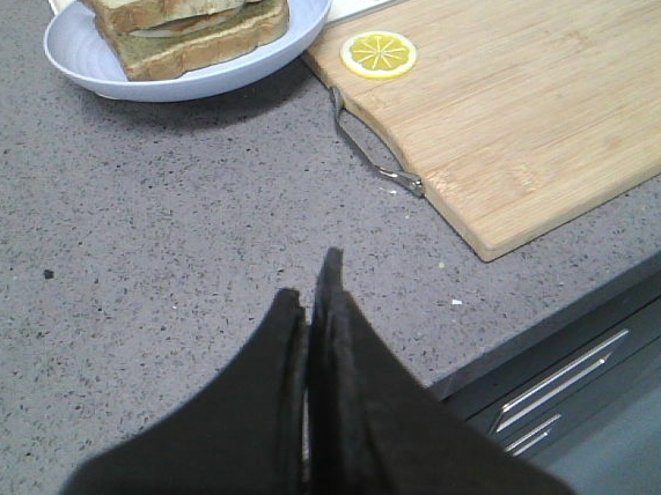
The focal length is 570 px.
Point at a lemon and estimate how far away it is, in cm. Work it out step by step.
Location: (379, 53)
Opposite edges: (340, 54), (416, 54)
Size in pixels = 416 − 340 = 76 px
True size ≈ 5.8 cm
Distance from the camera = focal length × true size ÷ size in pixels = 570 × 5.8 ÷ 76 = 43.5 cm
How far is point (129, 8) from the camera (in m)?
0.37
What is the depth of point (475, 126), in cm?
38.5
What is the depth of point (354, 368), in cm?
8.5
